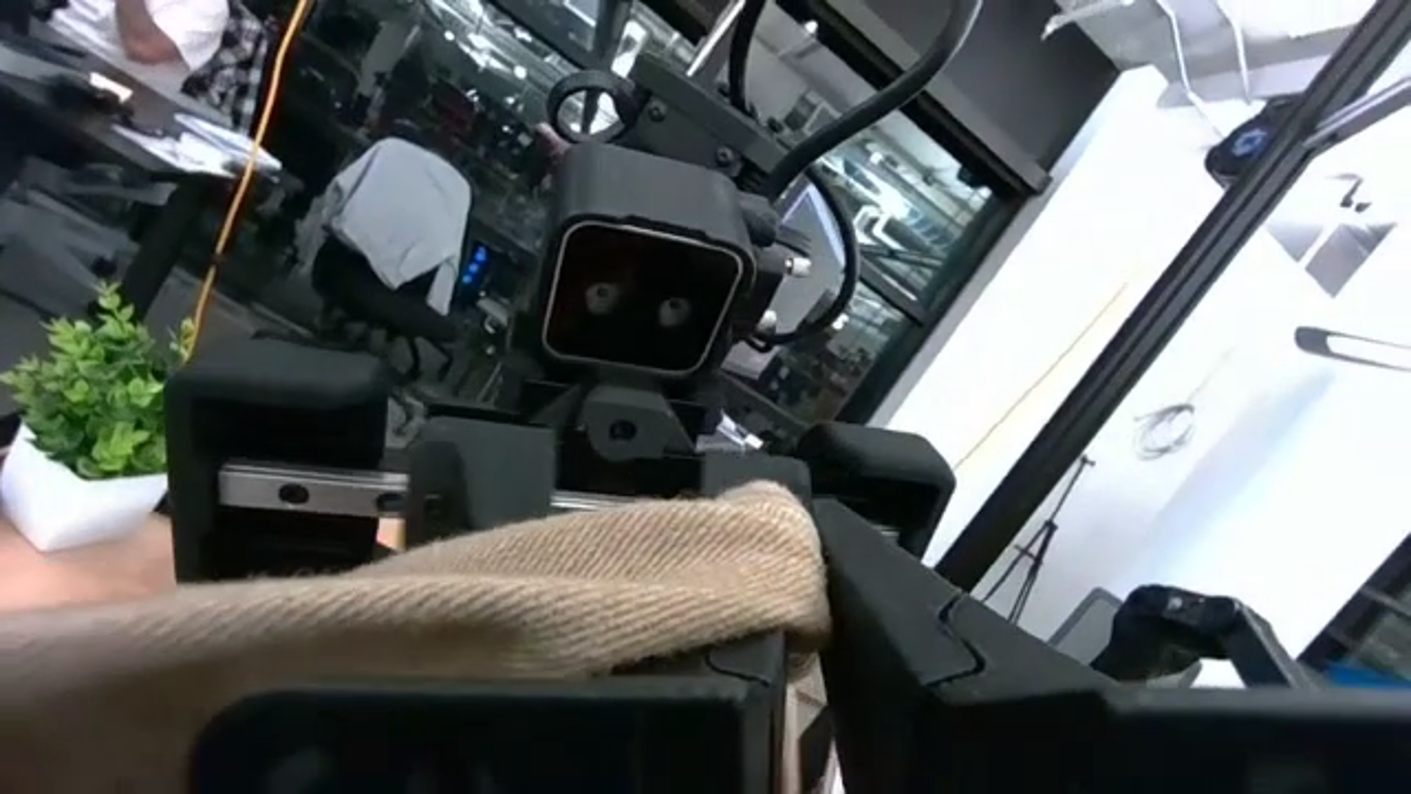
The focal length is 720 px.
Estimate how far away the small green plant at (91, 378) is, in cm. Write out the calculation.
True size ≈ 12.6 cm
Edges: (72, 468), (111, 287)
Size in the image = √((111 − 72)² + (468 − 287)²) = 185 px
Depth = focal length × true size / size in the image = 720 × 12.6 / 185 = 49.0 cm
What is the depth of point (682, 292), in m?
0.181
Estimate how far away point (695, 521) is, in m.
0.084
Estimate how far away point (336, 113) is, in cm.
309.0
